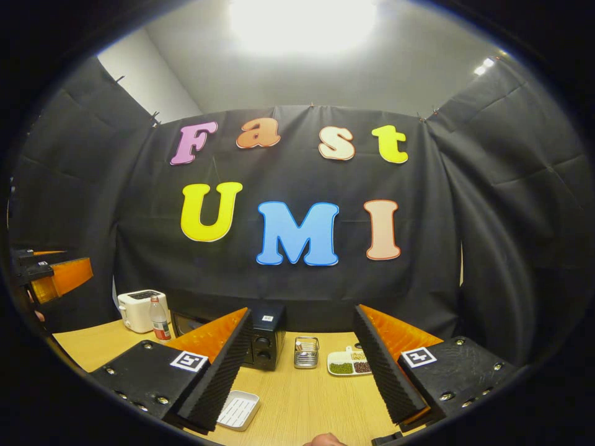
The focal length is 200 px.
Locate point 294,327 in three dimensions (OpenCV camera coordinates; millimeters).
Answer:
(-13, 503, 744)

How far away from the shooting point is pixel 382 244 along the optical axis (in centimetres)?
80.5

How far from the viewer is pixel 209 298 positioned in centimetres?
78.5

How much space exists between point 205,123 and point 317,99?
5.197ft

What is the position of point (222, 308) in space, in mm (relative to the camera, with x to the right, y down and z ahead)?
(-339, 430, 774)

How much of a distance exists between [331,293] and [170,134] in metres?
1.386

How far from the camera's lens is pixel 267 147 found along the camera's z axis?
930 millimetres

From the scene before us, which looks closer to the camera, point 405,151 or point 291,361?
point 291,361

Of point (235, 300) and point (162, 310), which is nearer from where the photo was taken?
point (162, 310)

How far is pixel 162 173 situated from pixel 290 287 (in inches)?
38.79

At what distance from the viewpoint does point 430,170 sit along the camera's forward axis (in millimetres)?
846

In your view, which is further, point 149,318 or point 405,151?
point 405,151

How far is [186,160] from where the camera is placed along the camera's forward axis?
0.931 meters

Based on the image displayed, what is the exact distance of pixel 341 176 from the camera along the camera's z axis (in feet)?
2.888

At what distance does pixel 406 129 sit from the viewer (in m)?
0.958

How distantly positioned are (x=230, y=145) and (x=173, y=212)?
490mm

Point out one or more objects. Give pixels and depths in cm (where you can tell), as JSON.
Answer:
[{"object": "oven", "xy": [268, 342], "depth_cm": 43.0}, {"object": "wooden table", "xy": [304, 402]}, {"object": "white rectangular tray", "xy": [238, 411]}, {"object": "small metal basket", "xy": [306, 352], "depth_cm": 50.7}, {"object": "white toaster", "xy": [139, 308], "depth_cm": 50.4}]

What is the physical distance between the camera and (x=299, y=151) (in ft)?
3.014
